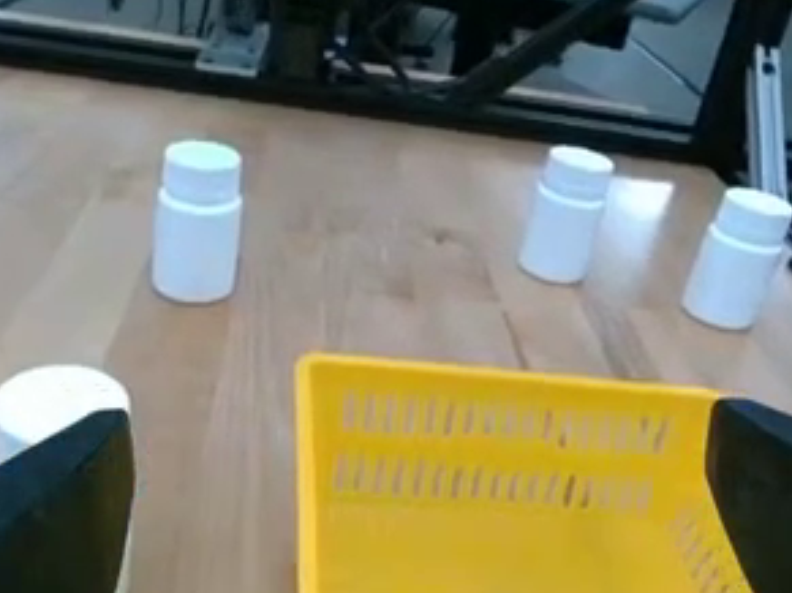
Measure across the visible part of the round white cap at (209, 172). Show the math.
True size ≈ 3.4 cm
Edges: (164, 172), (240, 172)
Size in pixels = 240 - 164 = 76 px
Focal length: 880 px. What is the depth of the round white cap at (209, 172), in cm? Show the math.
Depth = focal length · true size / size in pixels = 880 · 3.4 / 76 = 39.4 cm
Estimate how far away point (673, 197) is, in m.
0.657
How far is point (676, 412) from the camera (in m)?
0.302
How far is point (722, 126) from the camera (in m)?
0.720
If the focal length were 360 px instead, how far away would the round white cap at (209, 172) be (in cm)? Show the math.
Depth = focal length · true size / size in pixels = 360 · 3.4 / 76 = 16.1 cm
